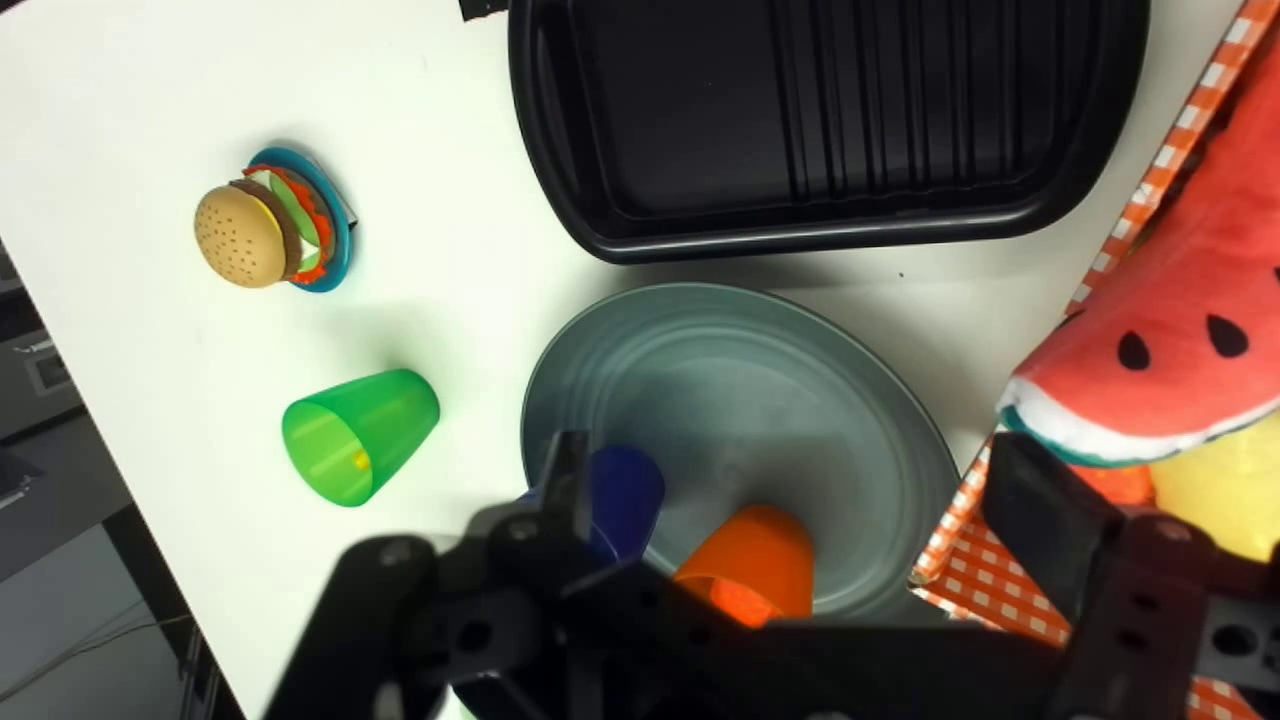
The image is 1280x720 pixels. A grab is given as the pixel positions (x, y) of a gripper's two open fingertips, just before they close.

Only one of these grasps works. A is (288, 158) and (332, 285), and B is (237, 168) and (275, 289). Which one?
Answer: B

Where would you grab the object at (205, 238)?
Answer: [[240, 165], [289, 292]]

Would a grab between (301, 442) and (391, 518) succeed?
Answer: No

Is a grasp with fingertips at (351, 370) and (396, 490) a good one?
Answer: Yes

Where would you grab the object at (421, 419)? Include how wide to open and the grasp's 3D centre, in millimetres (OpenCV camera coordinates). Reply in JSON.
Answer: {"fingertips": [[321, 377], [399, 488]], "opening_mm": 90, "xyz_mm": [-189, 48, 492]}

